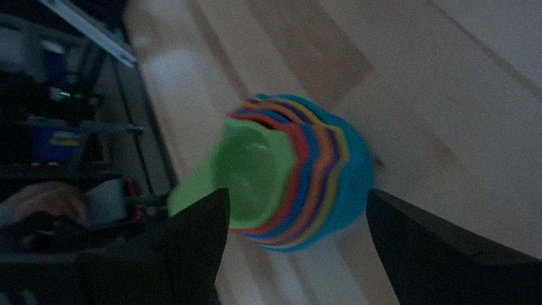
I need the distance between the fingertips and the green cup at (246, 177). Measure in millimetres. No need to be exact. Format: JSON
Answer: {"estimate_mm": 47}
